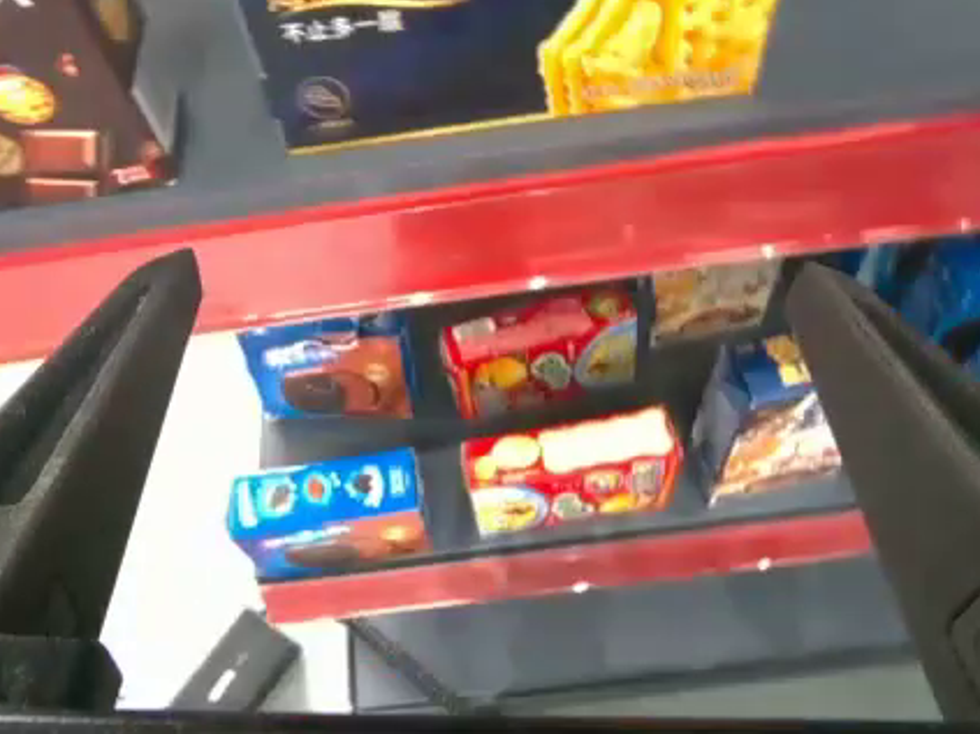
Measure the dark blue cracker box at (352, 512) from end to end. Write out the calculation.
Actual size: about 13.6 cm
Opposite edges: (229, 534), (421, 501)
Apparent size = sqrt((421 - 229)^2 + (534 - 501)^2) = 195 px
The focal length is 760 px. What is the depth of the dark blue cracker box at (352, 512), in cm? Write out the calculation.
Distance = focal length * actual size / apparent size = 760 * 13.6 / 195 = 53.0 cm
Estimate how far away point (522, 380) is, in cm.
60.0
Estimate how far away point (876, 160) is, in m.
0.24
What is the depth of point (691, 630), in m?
0.87
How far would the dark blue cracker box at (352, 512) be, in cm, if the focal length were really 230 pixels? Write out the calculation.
Distance = focal length * actual size / apparent size = 230 * 13.6 / 195 = 16.0 cm
